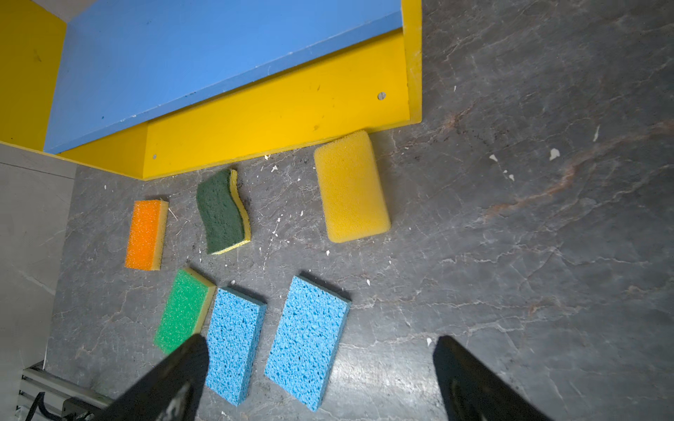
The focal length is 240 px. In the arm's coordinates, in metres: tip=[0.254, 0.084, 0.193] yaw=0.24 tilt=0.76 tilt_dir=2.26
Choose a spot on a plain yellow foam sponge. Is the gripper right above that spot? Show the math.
Plain yellow foam sponge: pixel (352, 195)
Going straight down, the gripper lands at: (390, 293)
Error right in the image: about -0.033 m
Error up in the image: about 0.102 m
Image right, in the arm's axes = (cos(yaw), sin(yaw)) = (cos(0.24), sin(0.24)) = (0.971, 0.238)
Image up, in the arm's axes = (-sin(yaw), cos(yaw)) = (-0.238, 0.971)
Move = error right * image right + error up * image up = -0.033 * (0.971, 0.238) + 0.102 * (-0.238, 0.971) = (-0.056, 0.091) m
New position = tip + move = (0.254, 0.084) + (-0.056, 0.091) = (0.198, 0.175) m
Distance to move = sqrt((-0.056)^2 + 0.091^2) = 0.107 m
Lined up (within 0.02 m)? 0.107 >= 0.02, so no
